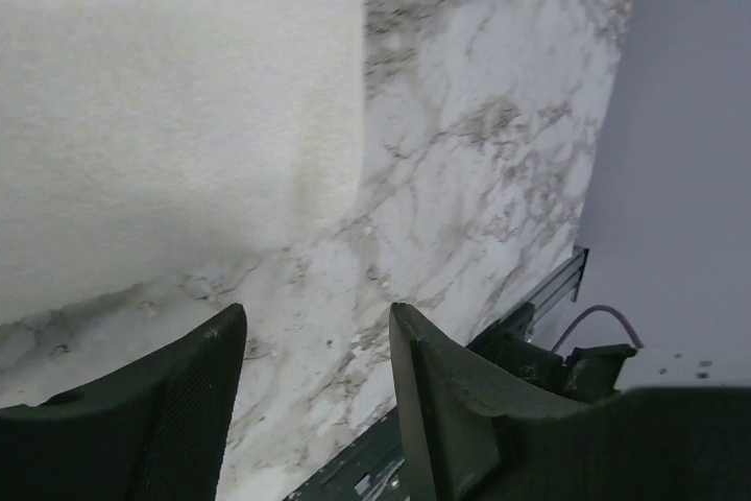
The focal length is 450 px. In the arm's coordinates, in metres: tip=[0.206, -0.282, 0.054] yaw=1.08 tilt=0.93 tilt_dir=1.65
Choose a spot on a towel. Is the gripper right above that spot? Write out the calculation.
Towel: at (127, 133)
Where the gripper would land: (222, 266)
Offset right in the image ≈ -0.031 m
Offset up in the image ≈ 0.056 m
Image right, in the arm's axes = (cos(yaw), sin(yaw)) = (cos(1.08), sin(1.08)) = (0.471, 0.882)
Image up, in the arm's axes = (-sin(yaw), cos(yaw)) = (-0.882, 0.471)
Move = offset right × image right + offset up × image up = -0.031 × (0.471, 0.882) + 0.056 × (-0.882, 0.471) = (-0.064, -0.001) m
Goal = tip + move = (0.206, -0.282) + (-0.064, -0.001) = (0.142, -0.283) m
Distance to move = √((-0.064)² + (-0.001)²) = 0.064 m
Lined up (within 0.02 m)? 0.064 ≥ 0.02, so no
